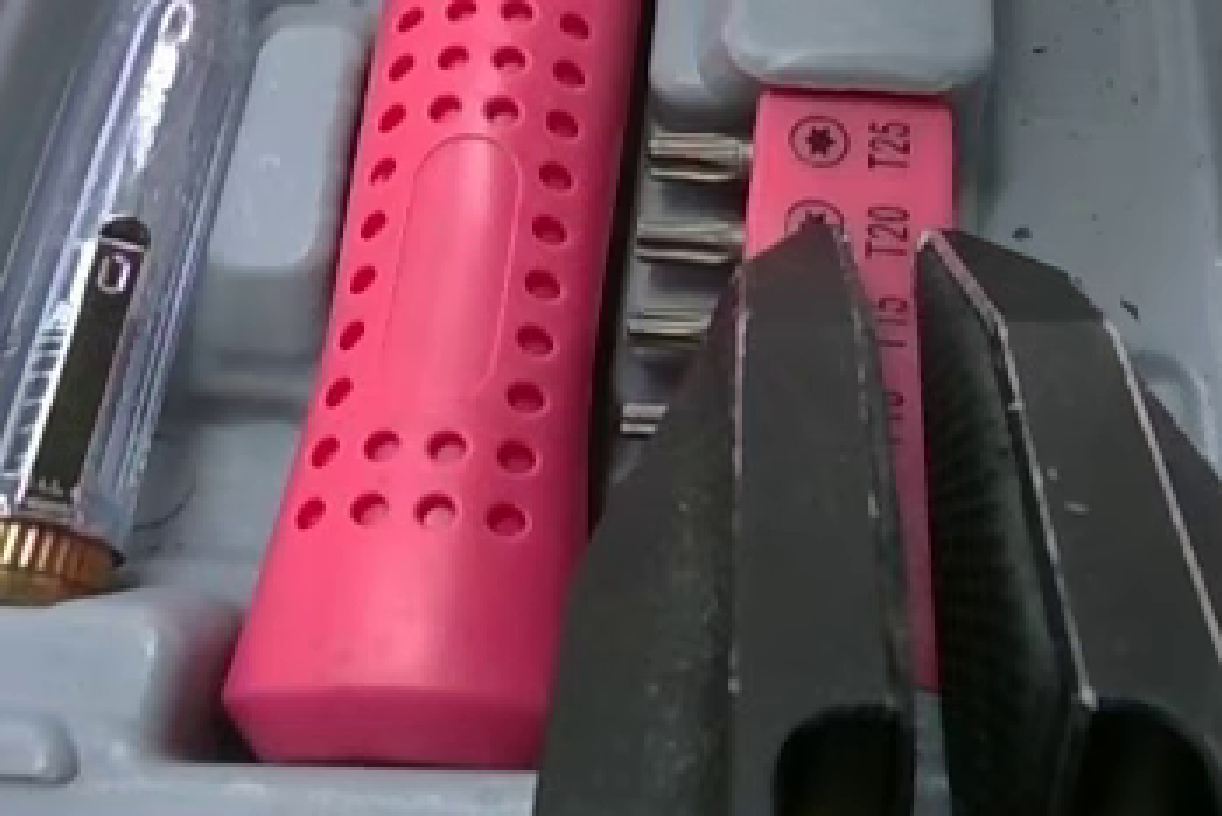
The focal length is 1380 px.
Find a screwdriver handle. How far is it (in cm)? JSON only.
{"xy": [404, 625], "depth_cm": 8.4}
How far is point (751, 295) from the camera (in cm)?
9.3
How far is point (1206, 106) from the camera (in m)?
0.119
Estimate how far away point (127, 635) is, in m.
0.086
